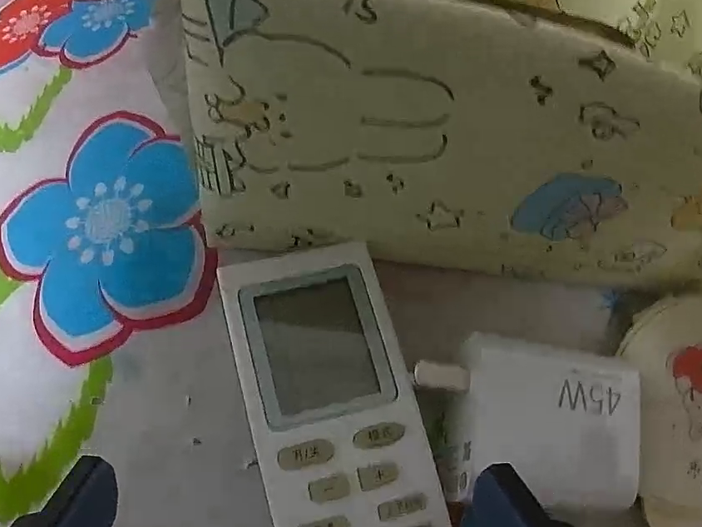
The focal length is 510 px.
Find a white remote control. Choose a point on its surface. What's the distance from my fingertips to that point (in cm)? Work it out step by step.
Where the fingertips would meet: pixel (291, 457), depth ≈ 13.1 cm
White remote control: pixel (358, 511), depth ≈ 12.1 cm
Ahead = object depth - fingertip depth = 12.1 - 13.1 = -1.0 cm
Right of the fingertips ≈ 1.7 cm
Down from the fingertips ≈ 1.2 cm
Straight-line distance = sqrt(ahead^2 + right^2 + down^2) = sqrt((-1.0)^2 + 1.7^2 + 1.2^2) = 2.3 cm
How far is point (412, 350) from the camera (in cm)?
15.6
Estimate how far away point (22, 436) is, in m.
0.141
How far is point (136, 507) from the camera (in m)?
0.137
